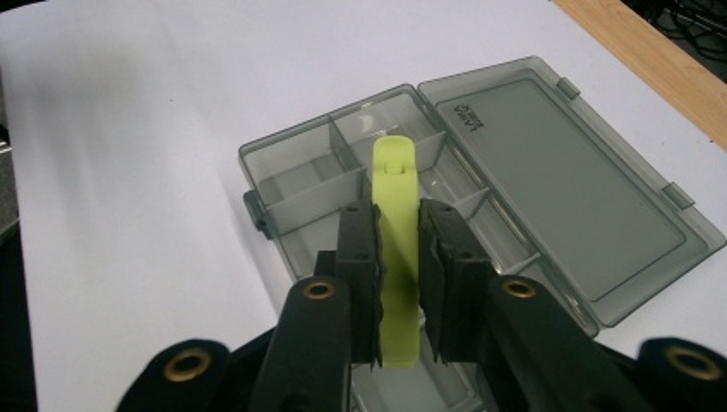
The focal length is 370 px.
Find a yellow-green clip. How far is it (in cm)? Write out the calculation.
Position in the image: (396, 249)
Edges: (392, 135), (404, 365)
Apparent size = √((404 − 392)² + (365 − 135)²) = 230 px
Real size ≈ 5.7 cm
Distance from the camera = focal length × real size / apparent size = 370 × 5.7 / 230 = 9.2 cm
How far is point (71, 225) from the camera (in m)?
0.25
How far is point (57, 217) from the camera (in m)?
0.26
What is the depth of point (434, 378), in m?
0.22
